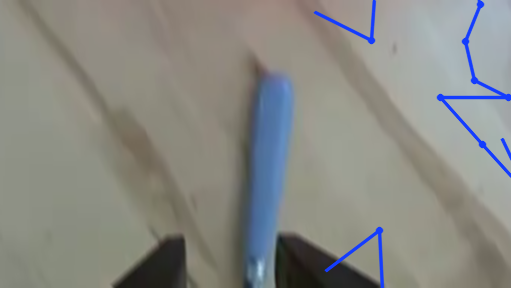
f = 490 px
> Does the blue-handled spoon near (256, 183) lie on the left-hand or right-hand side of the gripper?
right
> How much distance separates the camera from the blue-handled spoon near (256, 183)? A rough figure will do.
0.24 m
